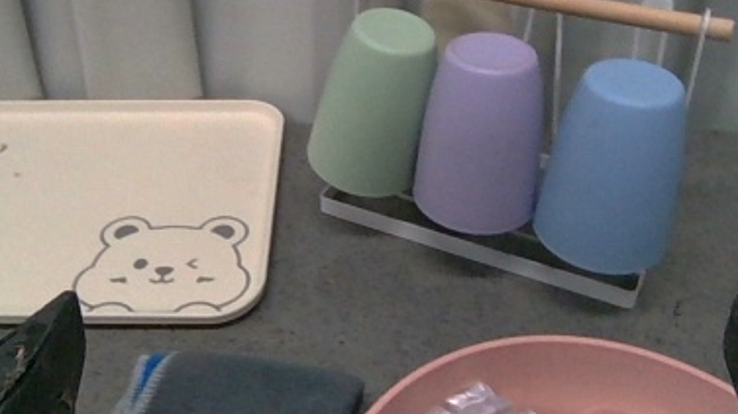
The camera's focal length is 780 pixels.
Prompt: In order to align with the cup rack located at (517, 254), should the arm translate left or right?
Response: Right

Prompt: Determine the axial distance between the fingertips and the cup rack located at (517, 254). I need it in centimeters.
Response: 33.6 cm

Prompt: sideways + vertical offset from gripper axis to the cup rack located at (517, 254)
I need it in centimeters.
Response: 11.9 cm to the right and 25.8 cm down

